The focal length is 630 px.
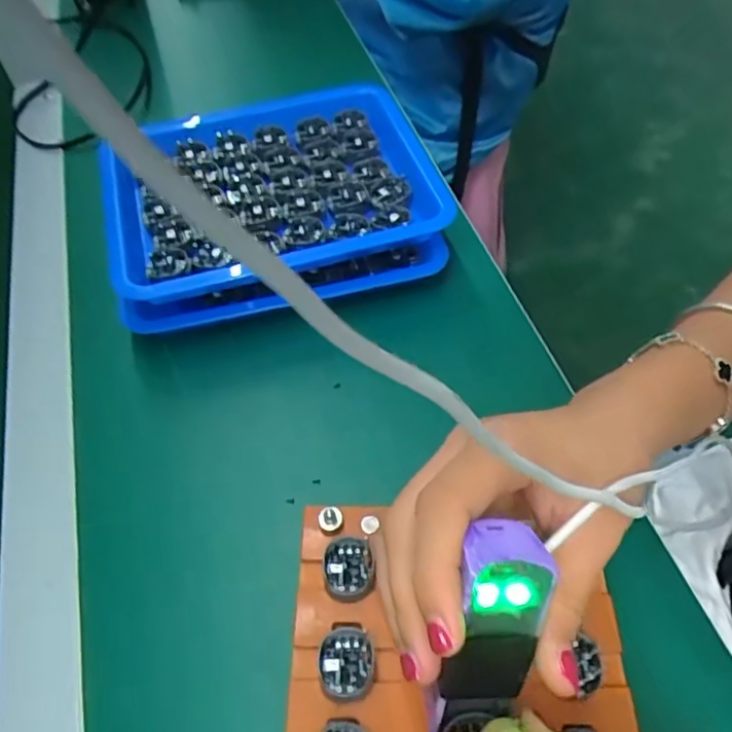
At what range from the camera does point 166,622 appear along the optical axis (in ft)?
1.023

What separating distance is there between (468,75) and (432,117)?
6.6cm

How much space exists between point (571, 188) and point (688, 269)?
1.146 ft

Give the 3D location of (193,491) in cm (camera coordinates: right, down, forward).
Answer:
(-9.8, 7.1, 35.7)

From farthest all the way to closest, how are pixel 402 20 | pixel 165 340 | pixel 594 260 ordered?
pixel 594 260 > pixel 402 20 > pixel 165 340

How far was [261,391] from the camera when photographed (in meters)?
0.391

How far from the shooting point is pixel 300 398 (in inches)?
15.27

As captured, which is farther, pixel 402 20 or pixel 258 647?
pixel 402 20

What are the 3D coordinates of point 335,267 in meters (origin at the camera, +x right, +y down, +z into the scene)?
(-0.020, -0.066, 0.422)

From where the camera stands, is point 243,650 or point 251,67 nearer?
point 243,650

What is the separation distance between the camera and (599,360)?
4.621 ft

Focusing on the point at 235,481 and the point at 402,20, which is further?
the point at 402,20

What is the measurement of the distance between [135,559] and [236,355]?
13.4 centimetres

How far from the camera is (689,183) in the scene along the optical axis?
1.556 metres

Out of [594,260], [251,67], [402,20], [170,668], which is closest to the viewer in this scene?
[170,668]

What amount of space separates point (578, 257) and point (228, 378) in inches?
48.11

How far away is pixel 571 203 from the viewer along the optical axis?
4.721ft

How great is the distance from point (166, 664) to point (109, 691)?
0.026 meters

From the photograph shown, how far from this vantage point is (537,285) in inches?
55.02

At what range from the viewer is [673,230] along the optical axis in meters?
1.510

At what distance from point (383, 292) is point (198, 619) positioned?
0.734 feet

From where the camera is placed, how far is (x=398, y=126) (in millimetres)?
465

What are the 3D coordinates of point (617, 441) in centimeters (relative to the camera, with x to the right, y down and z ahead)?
(9.1, 2.7, 22.8)
